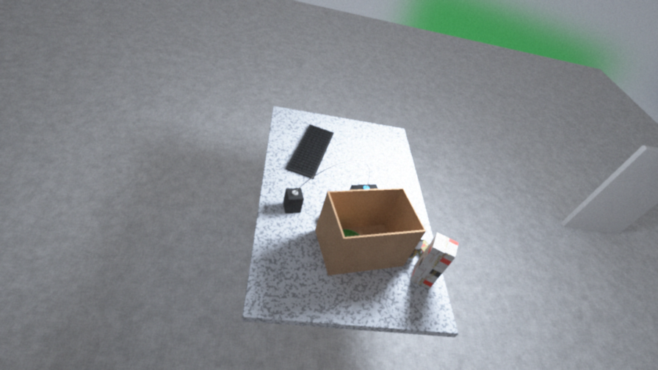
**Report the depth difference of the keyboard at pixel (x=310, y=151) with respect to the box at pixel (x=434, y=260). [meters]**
about 0.47 meters

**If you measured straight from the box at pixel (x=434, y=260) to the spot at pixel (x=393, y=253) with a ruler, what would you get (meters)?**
about 0.14 meters

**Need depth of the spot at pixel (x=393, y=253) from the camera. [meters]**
about 1.31 meters

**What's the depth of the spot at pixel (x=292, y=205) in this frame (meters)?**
about 1.43 meters

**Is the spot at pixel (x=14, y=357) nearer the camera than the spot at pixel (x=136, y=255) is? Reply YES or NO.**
YES

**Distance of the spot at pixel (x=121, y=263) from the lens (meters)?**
about 2.01 meters

